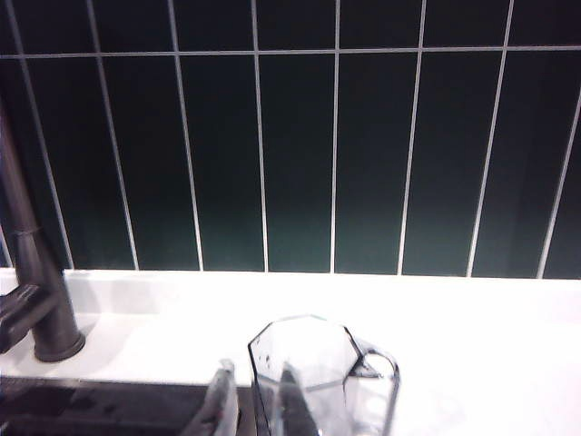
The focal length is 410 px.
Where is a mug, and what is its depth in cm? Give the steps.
Position in the image: (314, 363)
Edges: (253, 375), (399, 375)
Apparent size = 399 − 253 = 146 px
Physical size ≈ 10.1 cm
Distance from the camera = focal length × physical size ÷ apparent size = 410 × 10.1 ÷ 146 = 28.4 cm
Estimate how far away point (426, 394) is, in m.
0.383
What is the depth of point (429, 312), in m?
0.474
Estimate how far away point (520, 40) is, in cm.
37.1
